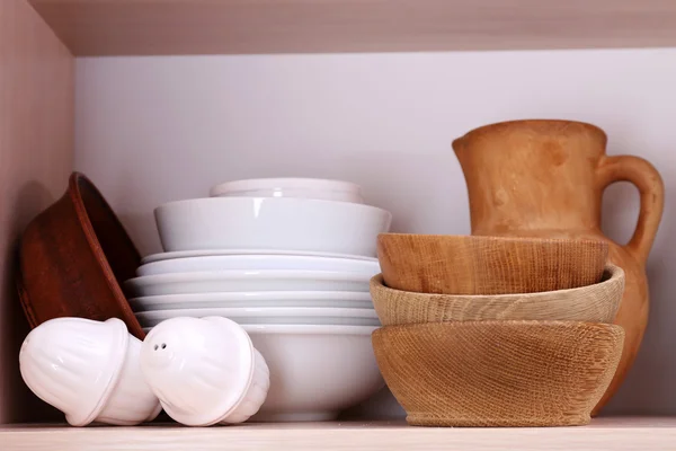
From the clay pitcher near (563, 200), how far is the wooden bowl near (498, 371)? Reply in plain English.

About 22.3 centimeters.

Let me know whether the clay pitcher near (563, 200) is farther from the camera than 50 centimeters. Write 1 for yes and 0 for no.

1

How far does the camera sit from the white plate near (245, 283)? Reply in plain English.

About 105.3 centimeters.

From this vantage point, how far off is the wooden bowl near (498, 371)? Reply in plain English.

Estimated at 94.5 centimeters.

